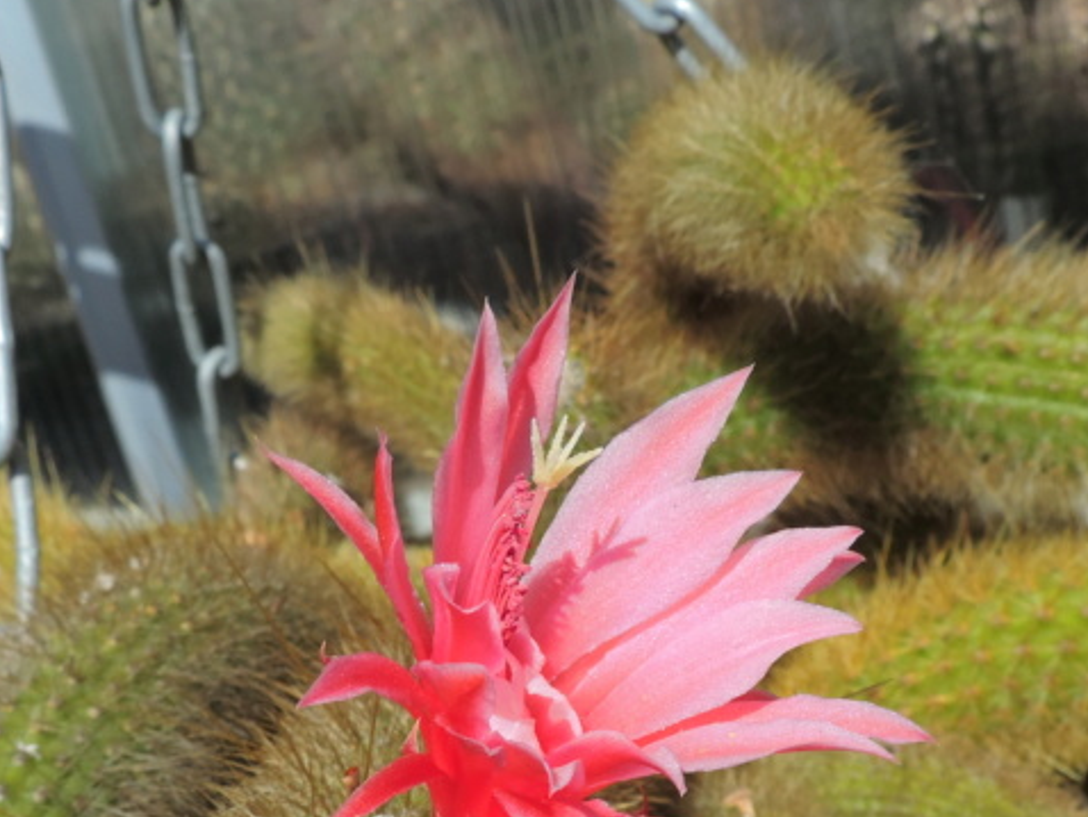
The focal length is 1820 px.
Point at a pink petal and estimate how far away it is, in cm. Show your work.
Location: (720, 592)
Edges: (554, 667), (856, 533)
Size in the image = sqrt((856 - 554)^2 + (667 - 533)^2) = 330 px
Actual size ≈ 2.5 cm
Depth = focal length * actual size / size in the image = 1820 * 2.5 / 330 = 13.8 cm
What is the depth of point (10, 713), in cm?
19.4
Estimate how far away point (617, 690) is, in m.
0.137
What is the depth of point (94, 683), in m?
0.198
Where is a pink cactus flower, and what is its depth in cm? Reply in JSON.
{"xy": [577, 674], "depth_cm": 14.1}
